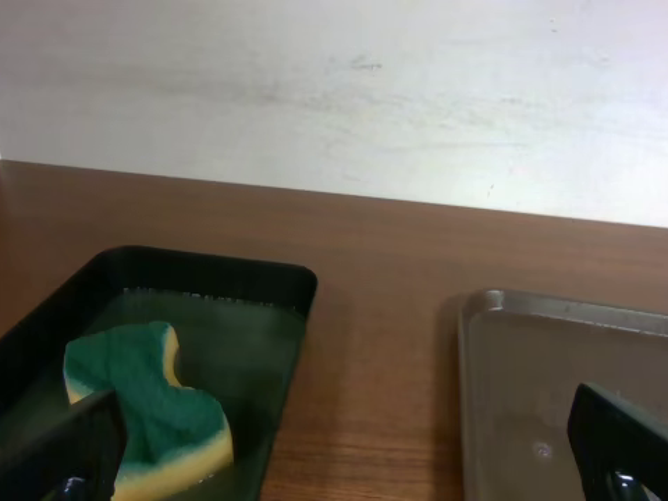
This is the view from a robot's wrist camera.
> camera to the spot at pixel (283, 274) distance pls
15.4 in
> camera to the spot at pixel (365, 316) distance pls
15.4 in
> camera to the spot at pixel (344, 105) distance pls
22.2 in
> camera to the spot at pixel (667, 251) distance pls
20.9 in
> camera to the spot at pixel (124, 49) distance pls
22.1 in
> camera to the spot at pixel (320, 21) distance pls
20.5 in
